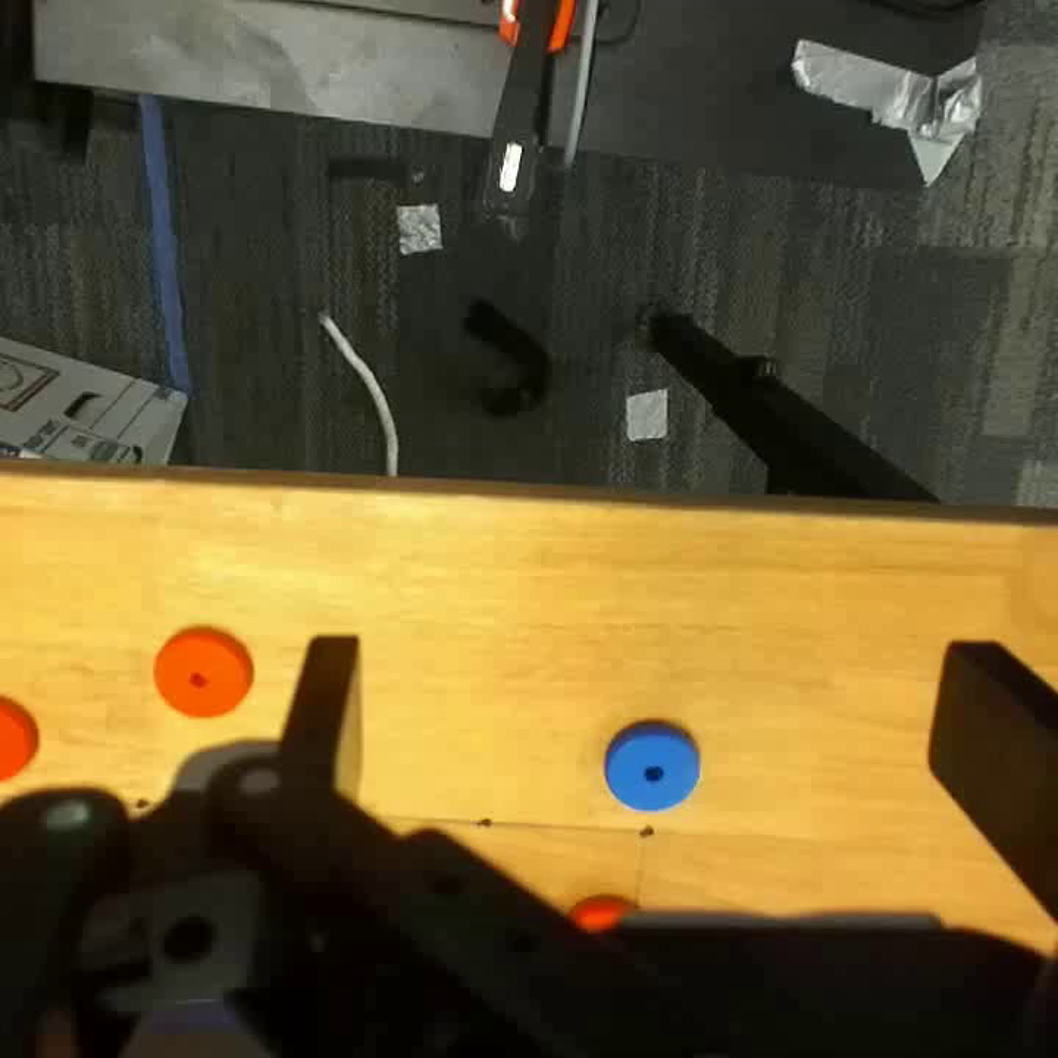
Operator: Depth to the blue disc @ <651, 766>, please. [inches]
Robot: Around 16.9 inches.
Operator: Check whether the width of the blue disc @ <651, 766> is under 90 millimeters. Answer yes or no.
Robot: Yes.
